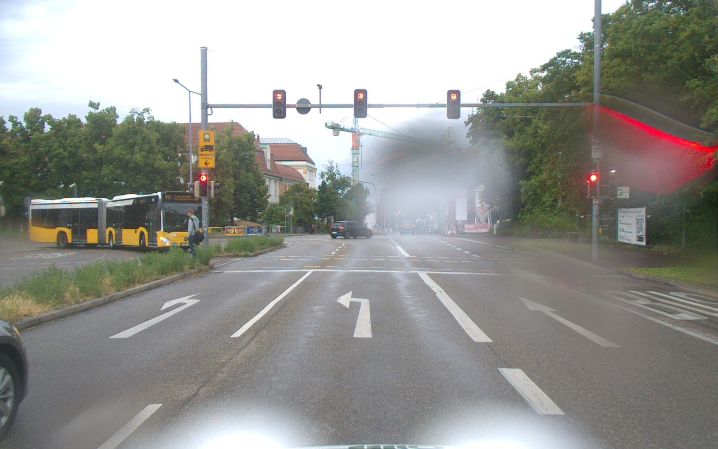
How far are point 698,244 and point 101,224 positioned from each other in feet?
107

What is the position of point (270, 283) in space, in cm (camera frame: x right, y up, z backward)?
(-230, -144, -1467)

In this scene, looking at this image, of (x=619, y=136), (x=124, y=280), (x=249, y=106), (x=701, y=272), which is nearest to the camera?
(x=124, y=280)

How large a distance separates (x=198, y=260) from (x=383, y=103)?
941 cm

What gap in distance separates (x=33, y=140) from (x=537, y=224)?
60.4 metres

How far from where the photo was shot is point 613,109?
25918mm

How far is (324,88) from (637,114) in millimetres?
12480

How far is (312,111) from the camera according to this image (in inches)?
925

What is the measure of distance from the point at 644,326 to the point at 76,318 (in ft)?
29.7

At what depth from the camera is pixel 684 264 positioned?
66.6 ft

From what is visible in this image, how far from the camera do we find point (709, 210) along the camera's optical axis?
74.4 feet

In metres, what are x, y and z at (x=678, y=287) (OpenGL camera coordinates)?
(7.78, -1.57, -14.97)

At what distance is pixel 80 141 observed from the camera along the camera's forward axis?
2598 inches

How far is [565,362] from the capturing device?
266 inches

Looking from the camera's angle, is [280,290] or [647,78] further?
[647,78]

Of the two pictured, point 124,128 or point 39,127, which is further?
point 39,127

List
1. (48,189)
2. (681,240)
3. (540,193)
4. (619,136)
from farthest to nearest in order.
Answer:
(48,189) > (540,193) > (619,136) > (681,240)

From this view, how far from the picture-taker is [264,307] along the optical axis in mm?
10478

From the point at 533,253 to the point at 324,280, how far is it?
16.7 metres

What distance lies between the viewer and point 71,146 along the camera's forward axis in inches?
2569

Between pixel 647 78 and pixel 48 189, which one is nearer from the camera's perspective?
pixel 647 78

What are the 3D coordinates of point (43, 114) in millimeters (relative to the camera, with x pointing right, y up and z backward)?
(-39413, 12453, -74186)

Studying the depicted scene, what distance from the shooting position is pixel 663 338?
8278mm
